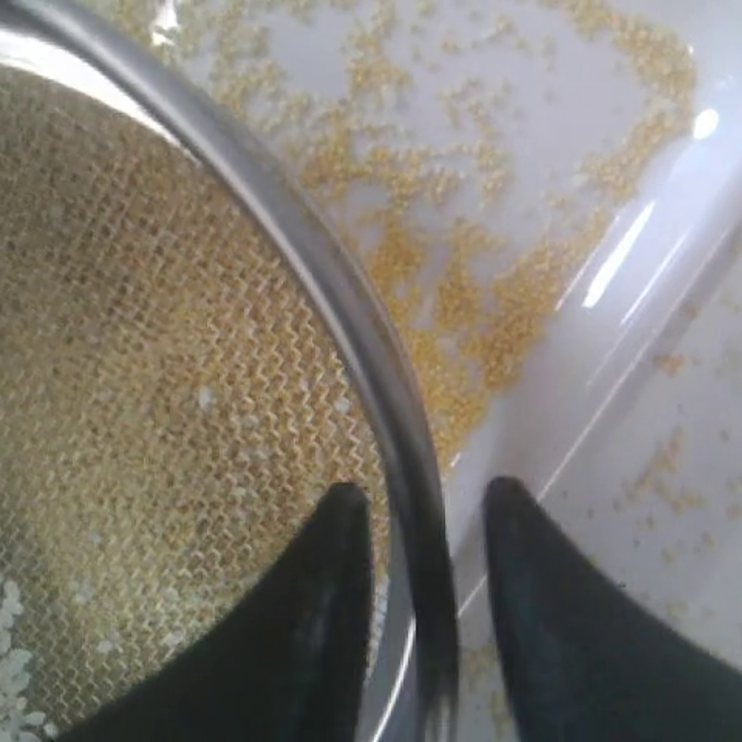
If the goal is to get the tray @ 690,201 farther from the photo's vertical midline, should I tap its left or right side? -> left
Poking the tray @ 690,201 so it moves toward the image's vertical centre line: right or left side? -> right
